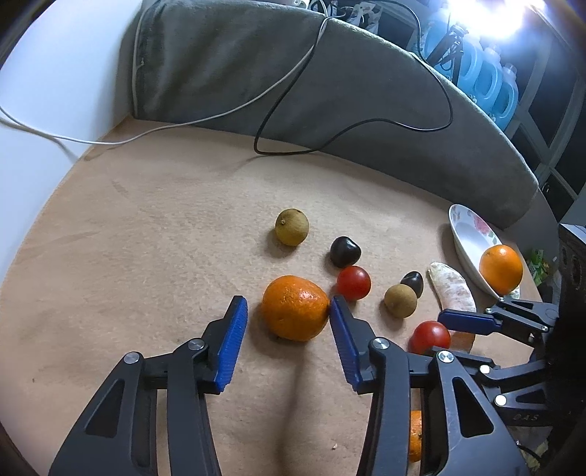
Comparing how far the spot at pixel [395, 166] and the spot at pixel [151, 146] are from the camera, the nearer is the spot at pixel [151, 146].
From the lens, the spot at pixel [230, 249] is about 156 millimetres away.
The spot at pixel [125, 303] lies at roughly 107 millimetres from the camera.
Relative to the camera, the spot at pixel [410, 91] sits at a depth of 215 millimetres.
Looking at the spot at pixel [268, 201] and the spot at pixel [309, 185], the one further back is the spot at pixel [309, 185].
